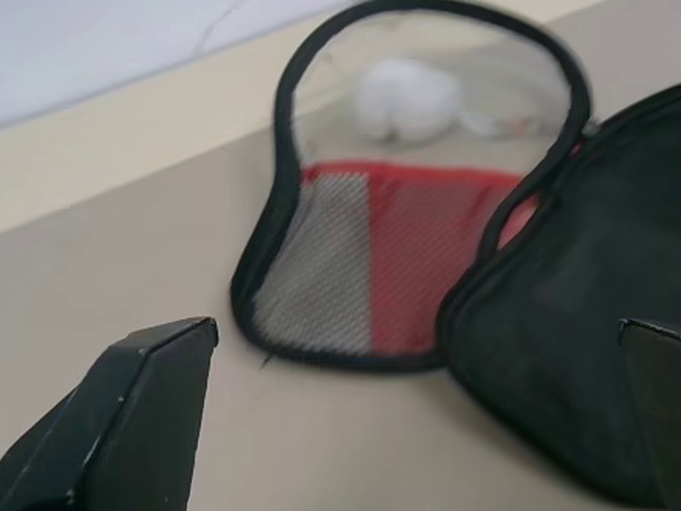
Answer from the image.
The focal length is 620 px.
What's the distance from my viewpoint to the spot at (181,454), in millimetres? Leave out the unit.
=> 84
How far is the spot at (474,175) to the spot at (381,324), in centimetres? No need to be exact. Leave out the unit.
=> 10
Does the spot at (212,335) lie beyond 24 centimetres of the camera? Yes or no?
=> No.
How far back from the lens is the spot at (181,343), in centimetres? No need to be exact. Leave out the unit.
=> 9
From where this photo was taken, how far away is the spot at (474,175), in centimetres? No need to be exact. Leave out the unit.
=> 31
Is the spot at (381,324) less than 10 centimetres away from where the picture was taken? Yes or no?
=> No.
